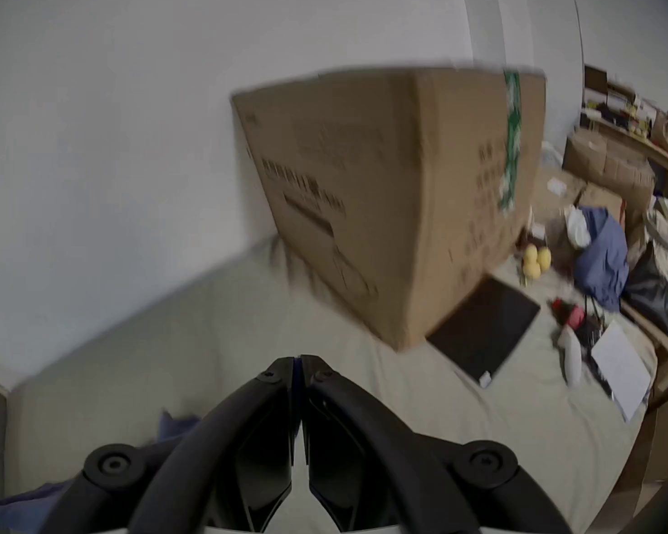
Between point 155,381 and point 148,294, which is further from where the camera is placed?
point 148,294

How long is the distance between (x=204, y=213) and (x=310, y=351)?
52.5 centimetres

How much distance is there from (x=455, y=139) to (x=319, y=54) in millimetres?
690

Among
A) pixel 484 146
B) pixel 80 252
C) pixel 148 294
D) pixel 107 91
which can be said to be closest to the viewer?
pixel 484 146

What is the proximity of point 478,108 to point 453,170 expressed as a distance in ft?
0.337

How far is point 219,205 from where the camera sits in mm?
738

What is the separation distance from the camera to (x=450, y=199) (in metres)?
0.326

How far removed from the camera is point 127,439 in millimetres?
372

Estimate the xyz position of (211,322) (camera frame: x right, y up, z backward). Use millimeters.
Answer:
(-326, -154, -633)

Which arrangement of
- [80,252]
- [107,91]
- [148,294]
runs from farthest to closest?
[148,294]
[80,252]
[107,91]

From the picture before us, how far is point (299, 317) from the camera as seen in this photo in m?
0.621

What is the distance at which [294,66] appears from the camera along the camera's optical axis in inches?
25.08

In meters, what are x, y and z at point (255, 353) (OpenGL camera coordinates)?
(-0.174, -0.202, -0.552)

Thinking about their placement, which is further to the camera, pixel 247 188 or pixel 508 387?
pixel 247 188

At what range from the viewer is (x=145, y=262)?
0.657 meters

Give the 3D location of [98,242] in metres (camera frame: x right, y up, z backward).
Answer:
(-0.674, 0.059, -0.530)

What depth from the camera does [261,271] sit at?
2.518 feet

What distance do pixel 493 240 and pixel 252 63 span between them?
0.795m

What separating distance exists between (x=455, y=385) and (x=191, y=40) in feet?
3.349

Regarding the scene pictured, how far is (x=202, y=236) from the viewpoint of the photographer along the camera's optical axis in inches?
29.47

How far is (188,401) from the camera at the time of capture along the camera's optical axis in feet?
1.515

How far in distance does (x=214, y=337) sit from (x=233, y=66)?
0.750 m

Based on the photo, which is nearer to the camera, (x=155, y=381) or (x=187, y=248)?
(x=155, y=381)
